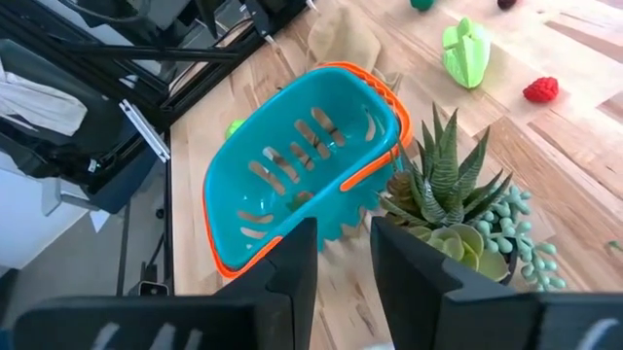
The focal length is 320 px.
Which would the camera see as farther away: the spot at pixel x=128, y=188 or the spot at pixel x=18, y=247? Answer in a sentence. Seen from the camera, of the spot at pixel x=128, y=188 and the spot at pixel x=18, y=247 the further one is the spot at pixel x=18, y=247.
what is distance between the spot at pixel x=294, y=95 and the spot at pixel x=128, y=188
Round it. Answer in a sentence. The distance separating the spot at pixel x=294, y=95 and the spot at pixel x=128, y=188 is roughly 141 cm.
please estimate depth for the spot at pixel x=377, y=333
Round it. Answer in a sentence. The camera is separated from the spot at pixel x=377, y=333 by 29 cm.
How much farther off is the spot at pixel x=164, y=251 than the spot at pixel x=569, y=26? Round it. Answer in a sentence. The distance from the camera to the spot at pixel x=164, y=251 exceeds that to the spot at pixel x=569, y=26 by 20 cm.
